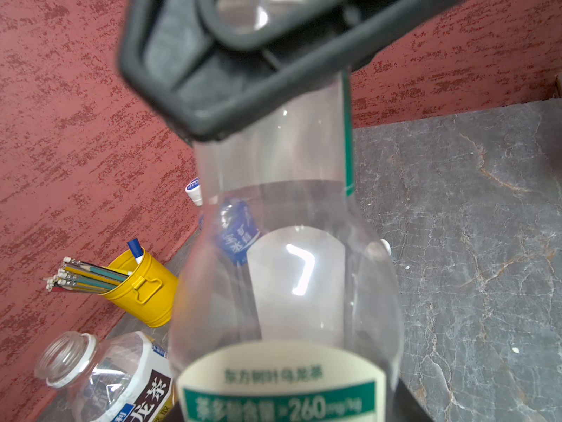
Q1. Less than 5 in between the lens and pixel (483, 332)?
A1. no

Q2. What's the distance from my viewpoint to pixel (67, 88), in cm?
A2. approx. 47.0 cm

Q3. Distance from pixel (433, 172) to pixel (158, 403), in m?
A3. approx. 0.479 m

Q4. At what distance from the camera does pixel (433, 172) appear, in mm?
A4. approx. 412 mm

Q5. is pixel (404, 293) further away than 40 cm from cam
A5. no

